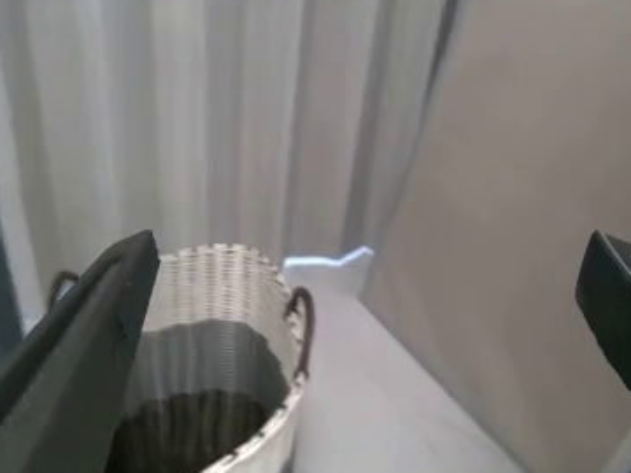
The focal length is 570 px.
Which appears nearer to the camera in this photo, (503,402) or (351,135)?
(503,402)

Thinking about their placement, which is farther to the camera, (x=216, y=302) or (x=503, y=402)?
(x=503, y=402)

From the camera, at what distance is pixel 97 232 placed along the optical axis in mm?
1334

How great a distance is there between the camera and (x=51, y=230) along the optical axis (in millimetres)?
1273

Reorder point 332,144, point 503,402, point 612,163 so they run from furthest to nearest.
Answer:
point 332,144, point 503,402, point 612,163

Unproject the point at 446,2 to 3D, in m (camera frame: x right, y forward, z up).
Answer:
(0.326, 1.423, 0.584)

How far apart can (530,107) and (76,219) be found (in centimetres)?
100.9

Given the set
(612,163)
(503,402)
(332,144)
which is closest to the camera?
(612,163)

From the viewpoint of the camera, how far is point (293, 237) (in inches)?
63.87

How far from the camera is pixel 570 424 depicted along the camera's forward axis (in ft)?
3.472

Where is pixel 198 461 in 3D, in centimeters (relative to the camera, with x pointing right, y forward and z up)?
(-21.3, 100.9, -41.0)

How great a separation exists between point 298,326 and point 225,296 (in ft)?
0.808

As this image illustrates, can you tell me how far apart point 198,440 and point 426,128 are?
867 mm

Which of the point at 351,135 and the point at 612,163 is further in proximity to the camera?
the point at 351,135

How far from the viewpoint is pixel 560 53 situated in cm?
104.0

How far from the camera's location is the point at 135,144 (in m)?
1.264

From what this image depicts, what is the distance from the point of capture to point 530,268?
1125 mm

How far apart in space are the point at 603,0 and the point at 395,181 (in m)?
0.811

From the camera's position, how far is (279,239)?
62.25 inches

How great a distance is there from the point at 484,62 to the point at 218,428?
91.5 centimetres

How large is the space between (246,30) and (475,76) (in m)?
0.504

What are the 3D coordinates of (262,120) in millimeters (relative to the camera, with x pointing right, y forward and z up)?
(-128, 1370, 279)

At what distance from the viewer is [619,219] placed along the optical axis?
0.957 meters
